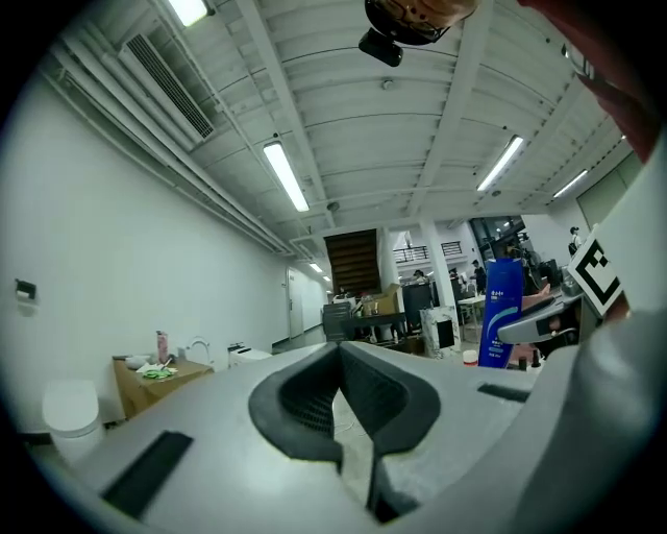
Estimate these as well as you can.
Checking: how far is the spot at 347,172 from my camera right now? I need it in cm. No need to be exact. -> approximately 216 cm
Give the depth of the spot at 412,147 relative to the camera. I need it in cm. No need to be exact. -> approximately 173 cm
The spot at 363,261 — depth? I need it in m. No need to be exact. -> approximately 4.45 m
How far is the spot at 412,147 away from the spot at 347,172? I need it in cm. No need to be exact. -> approximately 99 cm
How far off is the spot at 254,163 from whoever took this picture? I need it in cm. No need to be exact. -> approximately 173 cm
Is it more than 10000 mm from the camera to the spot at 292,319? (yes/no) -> no
